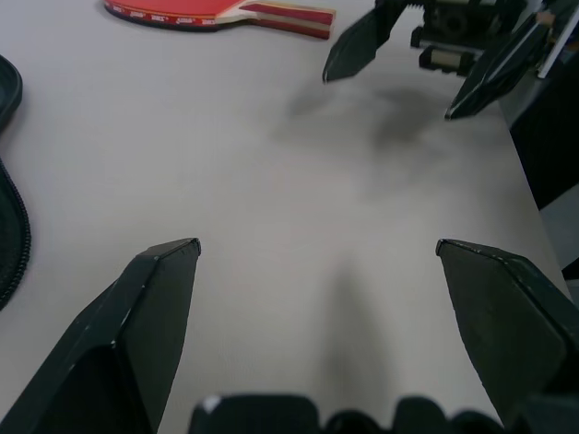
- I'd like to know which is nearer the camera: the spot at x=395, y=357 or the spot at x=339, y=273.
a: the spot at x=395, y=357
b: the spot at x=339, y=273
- a: the spot at x=395, y=357
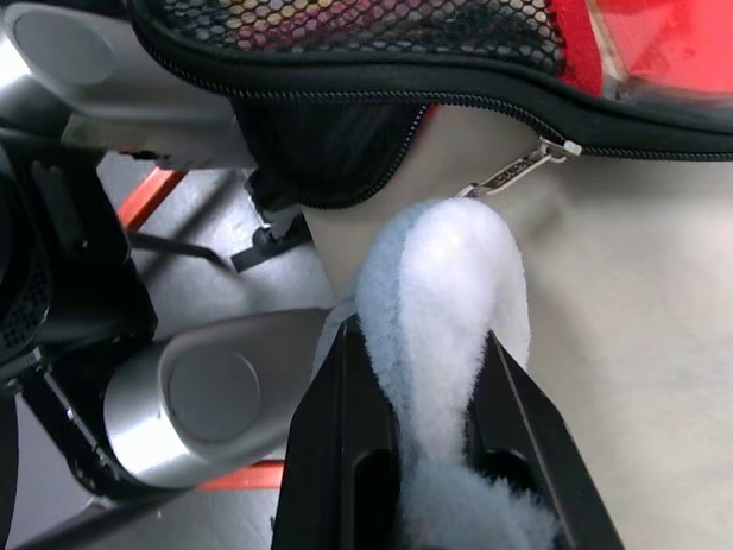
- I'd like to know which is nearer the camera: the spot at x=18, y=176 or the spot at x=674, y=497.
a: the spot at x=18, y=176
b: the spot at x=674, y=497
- b: the spot at x=674, y=497
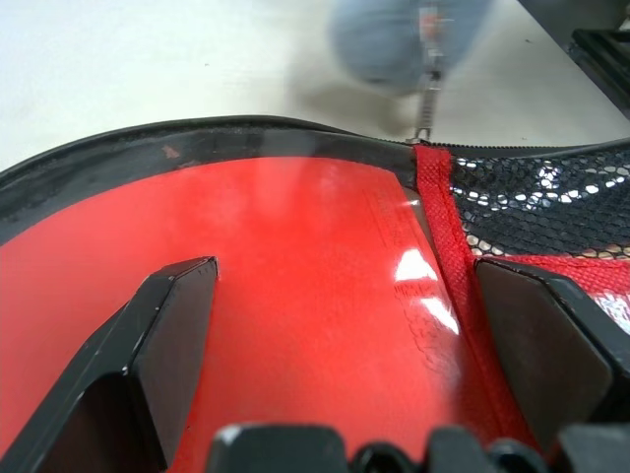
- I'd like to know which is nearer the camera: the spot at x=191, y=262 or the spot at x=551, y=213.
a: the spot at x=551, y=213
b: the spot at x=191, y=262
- b: the spot at x=191, y=262
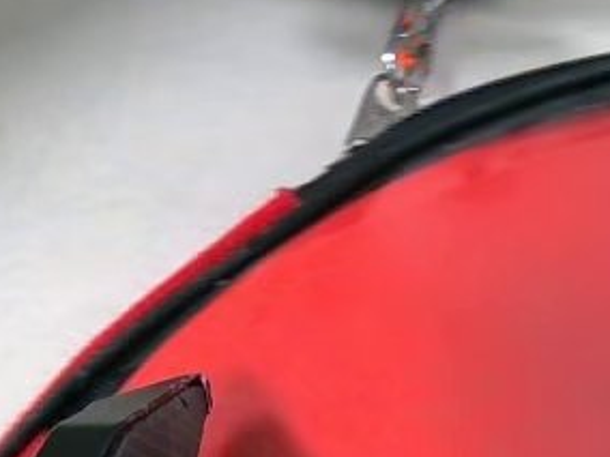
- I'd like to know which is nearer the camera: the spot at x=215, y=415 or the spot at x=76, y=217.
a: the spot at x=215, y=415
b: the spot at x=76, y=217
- a: the spot at x=215, y=415
